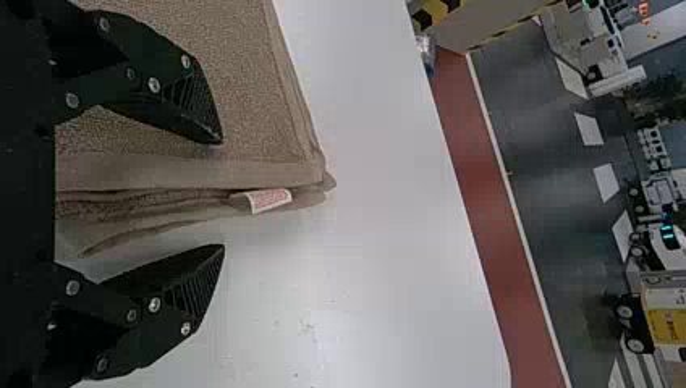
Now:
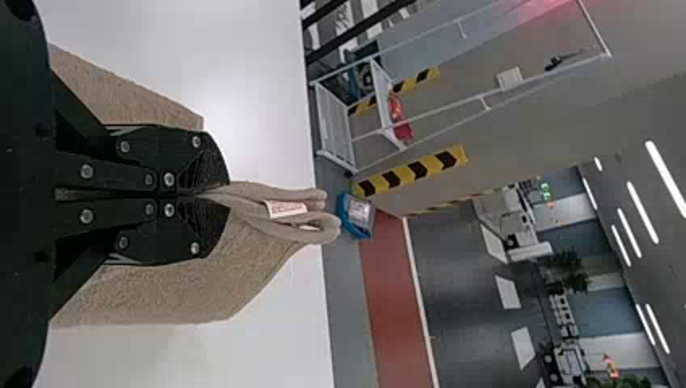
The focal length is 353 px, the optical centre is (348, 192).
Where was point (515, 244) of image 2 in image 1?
[597, 77]
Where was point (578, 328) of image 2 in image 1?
[671, 160]
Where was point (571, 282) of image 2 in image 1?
[667, 111]
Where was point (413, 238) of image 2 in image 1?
[479, 78]
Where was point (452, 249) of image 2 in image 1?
[524, 88]
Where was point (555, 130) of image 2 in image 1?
out of view
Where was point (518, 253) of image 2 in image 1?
[601, 85]
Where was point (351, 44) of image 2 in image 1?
out of view
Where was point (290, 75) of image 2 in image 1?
out of view
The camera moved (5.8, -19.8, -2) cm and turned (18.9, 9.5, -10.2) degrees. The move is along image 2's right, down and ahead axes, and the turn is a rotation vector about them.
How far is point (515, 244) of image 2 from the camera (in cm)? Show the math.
Match in image 1: (597, 77)
Lens distortion: small
With the camera's turn undone = (597, 77) rotated by (-18.9, -9.5, 10.2) degrees = (517, 237)
Shift in y = 237 - 244 = -7 px, too small to triangulate
Depth by eye ≈ 837.2 cm
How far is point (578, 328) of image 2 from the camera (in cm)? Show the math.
Match in image 1: (671, 160)
Lens distortion: small
With the camera's turn undone = (671, 160) rotated by (-18.9, -9.5, 10.2) degrees = (580, 324)
Shift in y = 324 - 328 = -4 px, too small to triangulate
Depth by eye ≈ 1089.8 cm
